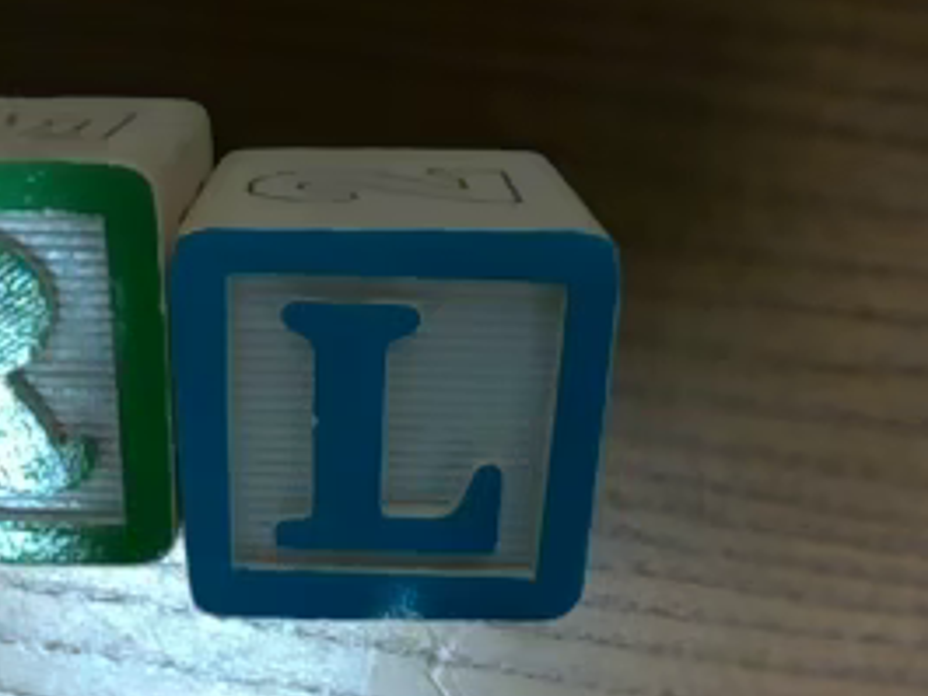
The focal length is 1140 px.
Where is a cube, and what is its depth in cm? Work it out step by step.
Position in the image: (397, 274)
Edge pixels: (180, 384), (607, 384)
Size in the image = 607 - 180 = 427 px
True size ≈ 3.0 cm
Depth = focal length * true size / size in the image = 1140 * 3.0 / 427 = 8.0 cm
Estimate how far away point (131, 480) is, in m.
0.082
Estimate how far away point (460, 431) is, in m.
0.080
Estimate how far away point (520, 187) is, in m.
0.087
